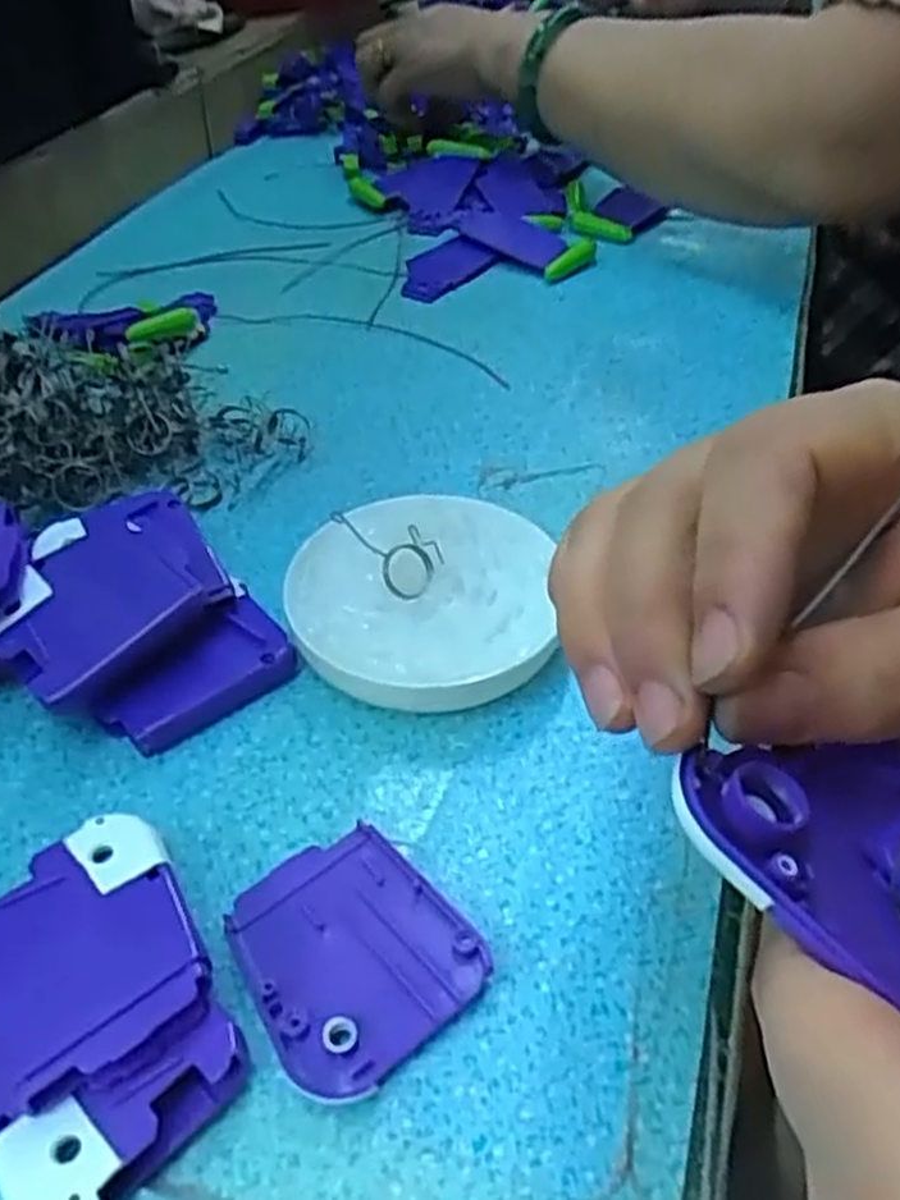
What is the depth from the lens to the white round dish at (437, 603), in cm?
31.5
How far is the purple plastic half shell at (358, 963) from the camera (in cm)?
23.4
